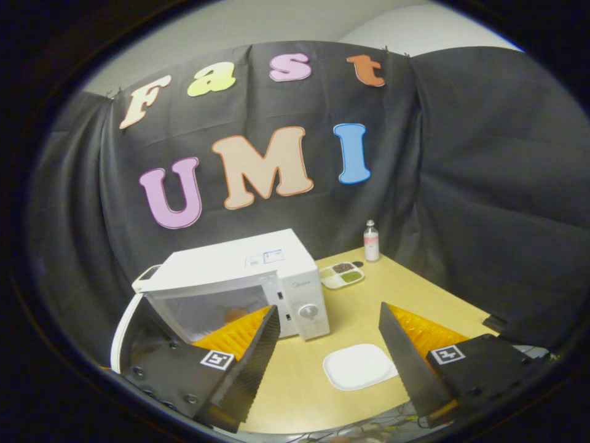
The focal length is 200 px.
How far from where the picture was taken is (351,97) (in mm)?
693

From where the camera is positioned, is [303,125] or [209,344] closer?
[209,344]

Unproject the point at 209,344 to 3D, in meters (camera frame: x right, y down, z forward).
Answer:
(-0.052, 0.077, 0.083)

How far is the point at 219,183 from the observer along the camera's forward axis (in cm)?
70.8

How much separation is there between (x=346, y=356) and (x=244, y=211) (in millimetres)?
644

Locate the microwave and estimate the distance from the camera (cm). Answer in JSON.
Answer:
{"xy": [239, 264], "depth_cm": 40.9}

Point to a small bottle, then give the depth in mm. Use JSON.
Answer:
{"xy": [370, 241], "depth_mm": 709}

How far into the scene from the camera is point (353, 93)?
68.8 cm

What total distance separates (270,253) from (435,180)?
2.812 feet

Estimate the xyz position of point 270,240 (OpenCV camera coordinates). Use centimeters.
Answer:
(-6.9, 5.9, 53.3)

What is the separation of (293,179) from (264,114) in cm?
32.9

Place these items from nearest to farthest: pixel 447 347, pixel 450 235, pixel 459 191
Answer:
1. pixel 447 347
2. pixel 459 191
3. pixel 450 235

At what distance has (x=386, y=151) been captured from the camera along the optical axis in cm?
78.2

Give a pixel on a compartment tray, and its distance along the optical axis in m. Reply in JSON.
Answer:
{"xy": [340, 275], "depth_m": 0.679}

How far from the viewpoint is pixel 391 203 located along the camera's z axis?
0.858 metres

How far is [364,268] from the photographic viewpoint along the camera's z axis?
0.704 metres

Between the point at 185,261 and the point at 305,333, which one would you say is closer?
the point at 305,333

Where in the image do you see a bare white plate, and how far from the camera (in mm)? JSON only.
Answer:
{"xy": [358, 366], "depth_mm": 295}

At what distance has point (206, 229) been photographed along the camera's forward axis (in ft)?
2.434

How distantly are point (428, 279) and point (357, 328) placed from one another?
791 mm

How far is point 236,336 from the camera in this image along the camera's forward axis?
9.6 centimetres
